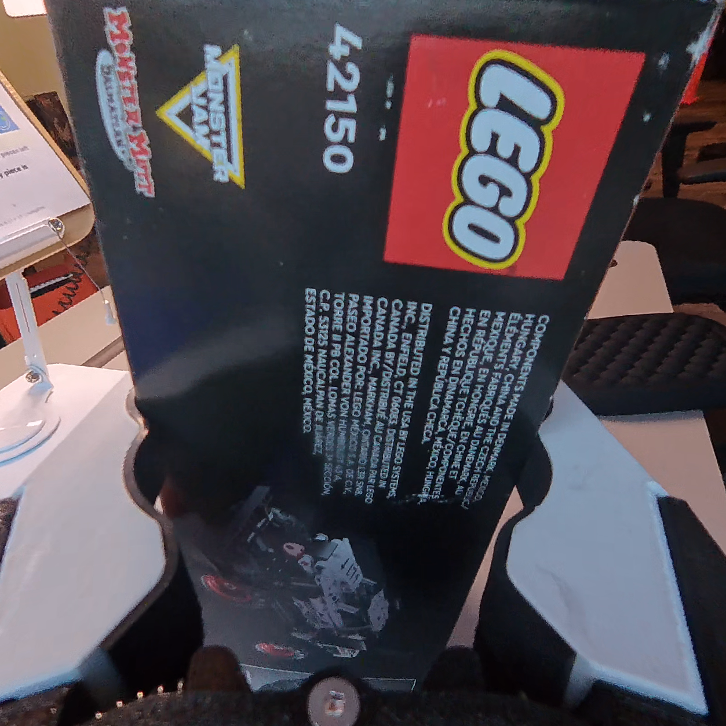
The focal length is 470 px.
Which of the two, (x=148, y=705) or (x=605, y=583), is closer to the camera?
(x=148, y=705)

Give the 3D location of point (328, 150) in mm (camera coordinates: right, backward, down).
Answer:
(-5, -68, -29)

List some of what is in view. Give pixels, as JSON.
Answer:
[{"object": "black mesh chair armrest", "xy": [663, 367]}]

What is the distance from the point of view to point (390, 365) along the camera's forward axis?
0.086 m

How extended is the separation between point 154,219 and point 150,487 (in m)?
0.055

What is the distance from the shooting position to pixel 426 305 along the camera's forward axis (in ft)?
0.261

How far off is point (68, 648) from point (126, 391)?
0.215 feet

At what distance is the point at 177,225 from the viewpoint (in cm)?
7.5

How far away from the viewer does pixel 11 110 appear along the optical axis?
407 millimetres

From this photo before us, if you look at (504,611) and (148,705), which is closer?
(148,705)

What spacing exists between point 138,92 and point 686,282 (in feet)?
4.052

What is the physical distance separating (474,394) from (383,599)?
72 millimetres

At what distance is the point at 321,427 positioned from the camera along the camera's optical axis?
9.4 centimetres

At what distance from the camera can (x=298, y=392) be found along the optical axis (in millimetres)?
90

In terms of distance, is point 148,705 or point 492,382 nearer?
point 148,705

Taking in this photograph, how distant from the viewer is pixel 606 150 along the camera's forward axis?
0.218ft

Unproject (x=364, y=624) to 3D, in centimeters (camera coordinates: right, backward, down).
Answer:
(0.0, -13.2, 7.9)

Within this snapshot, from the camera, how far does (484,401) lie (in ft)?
0.293
